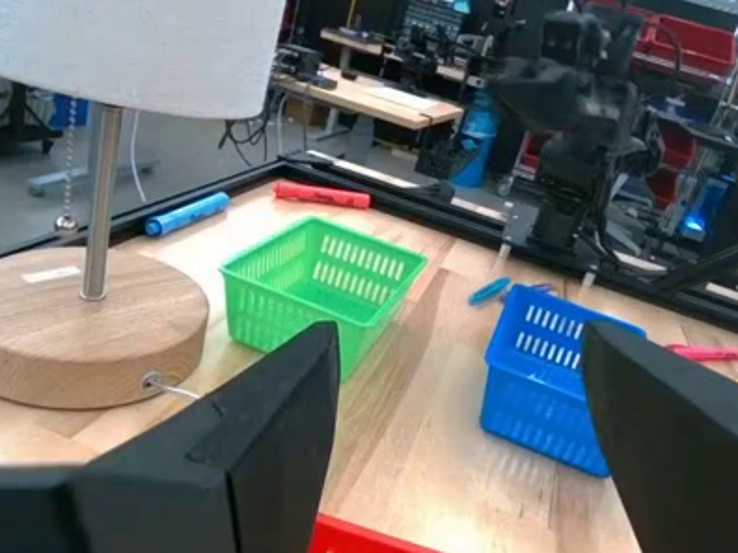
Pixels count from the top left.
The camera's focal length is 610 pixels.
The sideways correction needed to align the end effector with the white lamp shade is 14 cm to the left.
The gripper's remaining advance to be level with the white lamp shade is 18 cm.
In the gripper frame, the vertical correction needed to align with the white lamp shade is 7 cm up.
